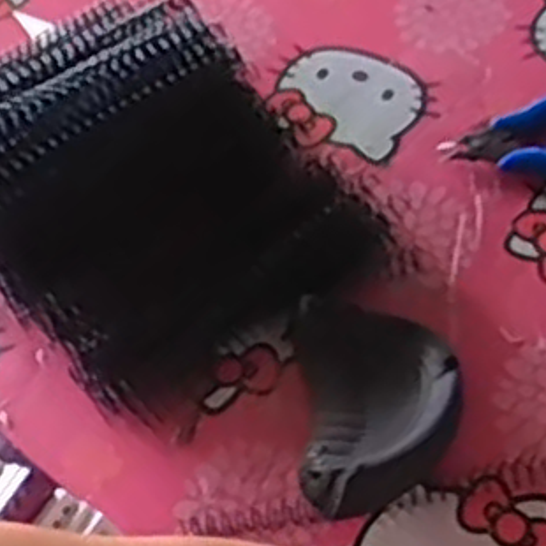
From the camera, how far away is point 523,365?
1.656 feet

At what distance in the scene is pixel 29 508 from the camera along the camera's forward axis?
1.343 feet

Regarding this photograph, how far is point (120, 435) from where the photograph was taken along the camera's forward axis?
0.494m

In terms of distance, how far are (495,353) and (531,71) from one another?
7.24 inches

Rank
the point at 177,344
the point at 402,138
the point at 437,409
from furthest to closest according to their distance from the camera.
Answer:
the point at 402,138 → the point at 177,344 → the point at 437,409

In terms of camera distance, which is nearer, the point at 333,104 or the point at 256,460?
the point at 256,460

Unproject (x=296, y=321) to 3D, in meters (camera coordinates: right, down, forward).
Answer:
(0.011, 0.022, 0.510)

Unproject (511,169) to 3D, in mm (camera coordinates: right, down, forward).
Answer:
(118, -51, 566)

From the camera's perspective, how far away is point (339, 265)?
1.737 feet

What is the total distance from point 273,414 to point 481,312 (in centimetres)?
10.7

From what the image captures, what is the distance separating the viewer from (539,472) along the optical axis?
471 millimetres

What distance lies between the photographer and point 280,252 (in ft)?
1.761

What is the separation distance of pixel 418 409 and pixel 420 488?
0.033 metres

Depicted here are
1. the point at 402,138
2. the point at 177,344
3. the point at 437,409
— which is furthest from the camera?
the point at 402,138

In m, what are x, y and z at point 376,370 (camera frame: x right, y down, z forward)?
(0.045, 0.043, 0.495)

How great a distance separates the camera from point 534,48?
0.621 meters

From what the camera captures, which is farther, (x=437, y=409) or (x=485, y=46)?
(x=485, y=46)

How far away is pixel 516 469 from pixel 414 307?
0.093m

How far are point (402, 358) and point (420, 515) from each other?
70 millimetres

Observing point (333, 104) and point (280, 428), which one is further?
point (333, 104)

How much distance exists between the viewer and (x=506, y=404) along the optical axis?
1.624 feet

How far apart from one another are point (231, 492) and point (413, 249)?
150 mm

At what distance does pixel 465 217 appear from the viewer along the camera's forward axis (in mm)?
555
